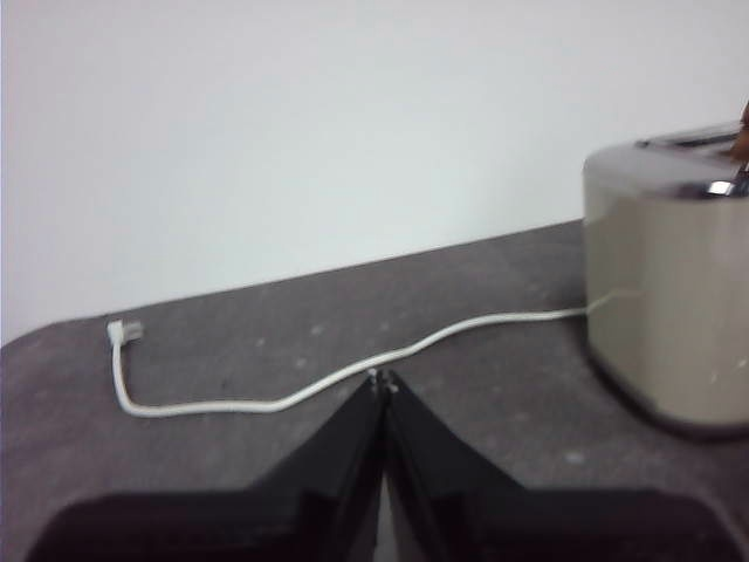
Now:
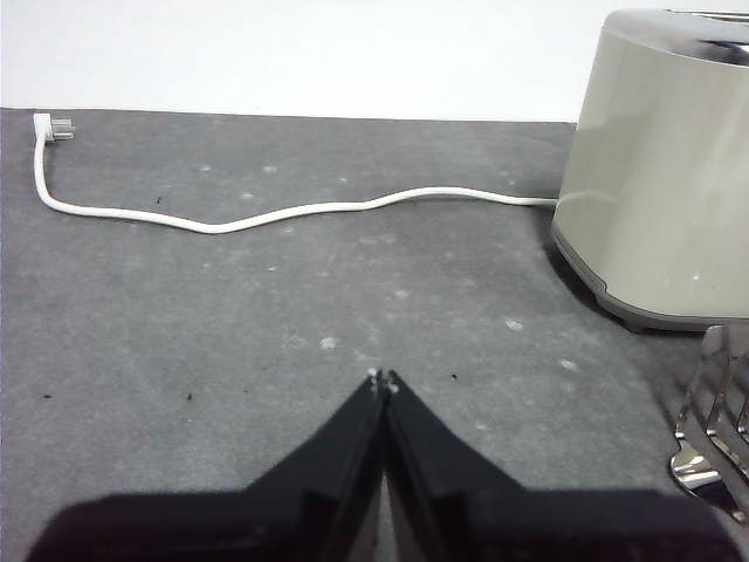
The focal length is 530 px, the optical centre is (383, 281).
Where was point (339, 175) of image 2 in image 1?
[380, 322]
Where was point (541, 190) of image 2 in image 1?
[572, 298]
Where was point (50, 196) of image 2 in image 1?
[131, 401]
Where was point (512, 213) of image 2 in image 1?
[549, 330]
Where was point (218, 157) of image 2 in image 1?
[270, 328]
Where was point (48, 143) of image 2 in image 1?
[123, 348]
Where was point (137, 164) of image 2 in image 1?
[201, 351]
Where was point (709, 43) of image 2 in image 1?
[678, 186]
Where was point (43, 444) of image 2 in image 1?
out of view
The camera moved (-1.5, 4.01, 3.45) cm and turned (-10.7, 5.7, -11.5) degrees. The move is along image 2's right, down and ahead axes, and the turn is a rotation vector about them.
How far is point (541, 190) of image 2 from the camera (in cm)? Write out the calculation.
Same point in image 1: (572, 298)
Lens distortion: small
Corrected for the turn = (572, 298) rotated by (10.7, -5.7, 11.5) degrees = (518, 231)
Shift in y = 231 - 190 = 41 px
Pixels from centre = 231 - 281 = -50 px
Depth = (focal length * move down - pixels from centre * move ahead) / shift = (530 * 4.01 - (-50) * 3.45) / 41 = (2125.3 - (-172.5)) / 41 = 2297.8 / 41 = 56.0 cm
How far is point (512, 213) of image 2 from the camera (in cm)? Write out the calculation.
Same point in image 1: (549, 330)
Lens distortion: small
Corrected for the turn = (549, 330) rotated by (10.7, -5.7, 11.5) degrees = (489, 257)
Shift in y = 257 - 213 = 44 px
Pixels from centre = 257 - 281 = -24 px
Depth = (focal length * move down - pixels from centre * move ahead) / shift = (530 * 4.01 - (-24) * 3.45) / 44 = (2125.3 - (-82.8)) / 44 = 2208.1 / 44 = 50.2 cm
